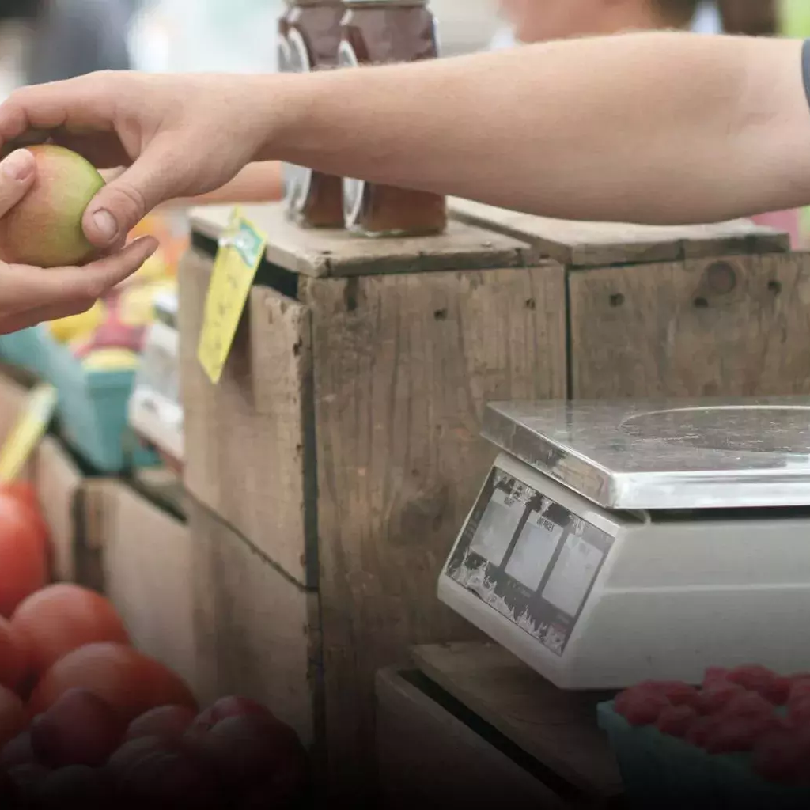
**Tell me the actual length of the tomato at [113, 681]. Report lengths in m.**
0.086 m.

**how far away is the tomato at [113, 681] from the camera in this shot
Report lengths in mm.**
1368 mm.

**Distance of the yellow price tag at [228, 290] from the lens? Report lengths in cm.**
133.6 cm.

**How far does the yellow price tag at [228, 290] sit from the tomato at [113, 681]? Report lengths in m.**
0.239 m.

